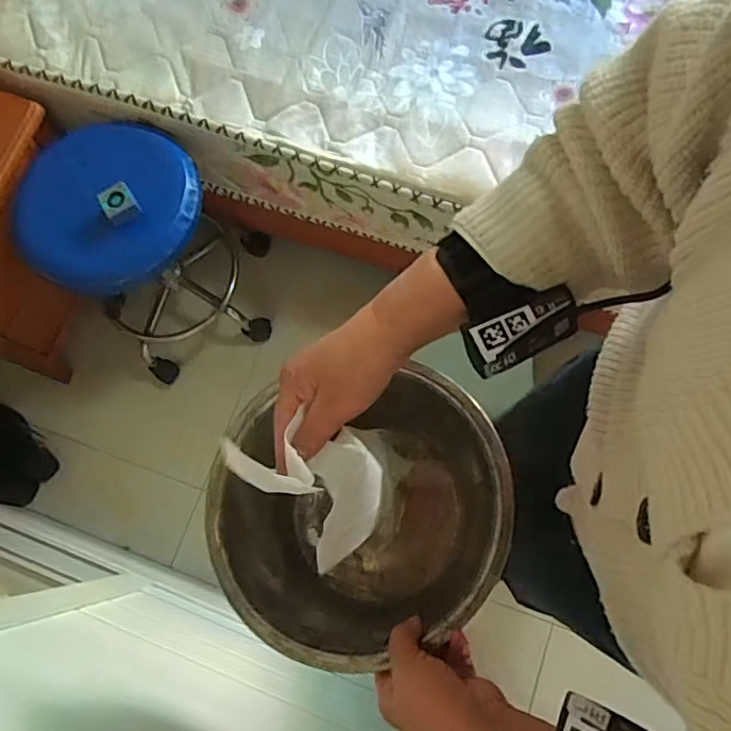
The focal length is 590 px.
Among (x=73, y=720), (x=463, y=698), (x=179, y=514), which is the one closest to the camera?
(x=463, y=698)

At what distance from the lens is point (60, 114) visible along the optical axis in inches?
42.73

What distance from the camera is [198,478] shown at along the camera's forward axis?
53.17 inches

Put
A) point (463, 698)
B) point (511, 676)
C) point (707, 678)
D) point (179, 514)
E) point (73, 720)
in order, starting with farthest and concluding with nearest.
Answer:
point (179, 514)
point (511, 676)
point (73, 720)
point (463, 698)
point (707, 678)

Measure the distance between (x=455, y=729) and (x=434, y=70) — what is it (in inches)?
39.36

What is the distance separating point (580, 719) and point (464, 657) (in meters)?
0.120

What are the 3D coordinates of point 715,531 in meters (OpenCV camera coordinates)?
(0.137, 0.065, 0.232)

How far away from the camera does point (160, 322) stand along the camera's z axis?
1.337m

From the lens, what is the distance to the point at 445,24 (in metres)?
1.064

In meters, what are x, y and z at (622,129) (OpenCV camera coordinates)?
(0.136, -0.126, 0.315)

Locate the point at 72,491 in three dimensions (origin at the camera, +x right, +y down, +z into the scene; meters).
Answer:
(-0.662, 0.285, 1.343)

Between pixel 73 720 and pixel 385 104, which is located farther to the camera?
pixel 385 104

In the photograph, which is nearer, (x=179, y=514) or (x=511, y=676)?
(x=511, y=676)

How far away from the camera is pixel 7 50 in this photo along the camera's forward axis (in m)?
1.070

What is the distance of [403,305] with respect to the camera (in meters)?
0.379

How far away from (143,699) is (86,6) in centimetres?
115.1

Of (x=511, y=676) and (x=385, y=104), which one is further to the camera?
(x=511, y=676)

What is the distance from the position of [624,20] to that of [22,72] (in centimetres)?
107.1

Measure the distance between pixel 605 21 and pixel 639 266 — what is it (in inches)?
36.69

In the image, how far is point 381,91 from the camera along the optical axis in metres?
1.026

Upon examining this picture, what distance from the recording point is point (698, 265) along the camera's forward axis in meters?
0.243

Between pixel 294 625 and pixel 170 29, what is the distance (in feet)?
3.472

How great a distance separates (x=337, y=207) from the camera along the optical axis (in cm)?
109.0
